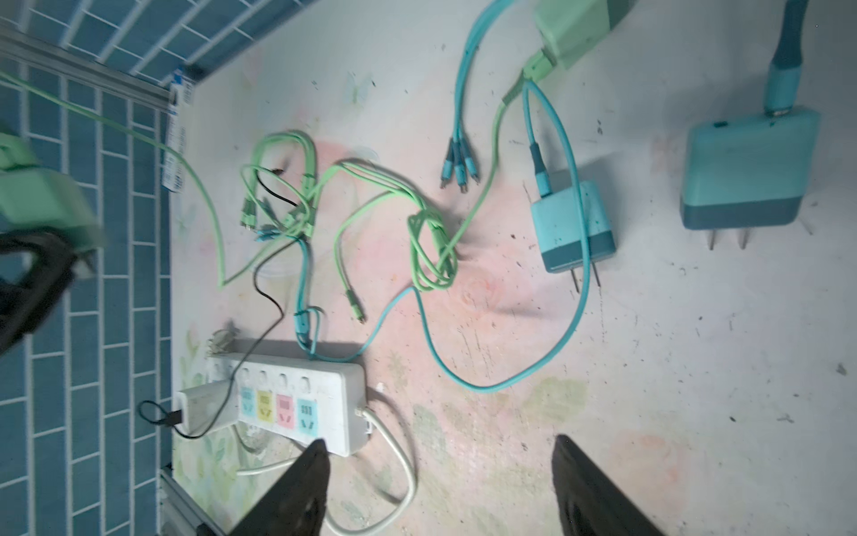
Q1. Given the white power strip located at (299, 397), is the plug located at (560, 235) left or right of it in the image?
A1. Right.

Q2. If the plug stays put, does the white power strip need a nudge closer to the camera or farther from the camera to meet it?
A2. Closer.

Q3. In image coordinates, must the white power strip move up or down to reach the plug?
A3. Up.

